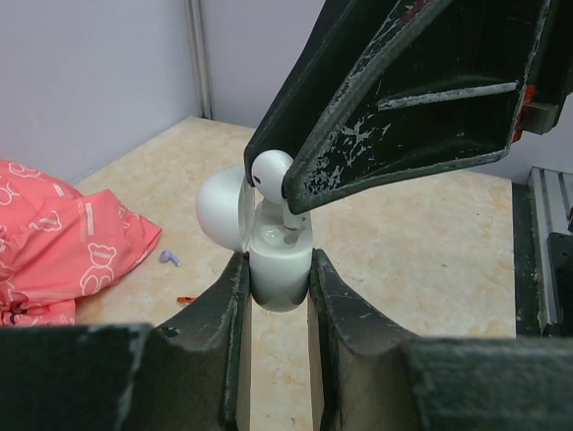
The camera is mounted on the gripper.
Tell me which of the point at (76, 231) and the earbud at (272, 173) is more distant from the lens.
Answer:
The point at (76, 231).
Please tell me the depth of the point at (33, 276) as seen from the camera. [inches]
Answer:
About 17 in.
Now find how far the white charging case at (281, 280) is from the point at (501, 108). [inches]
Answer:
About 3 in.
Depth estimate for the white charging case at (281, 280), please. [inches]
Answer:
About 5 in.
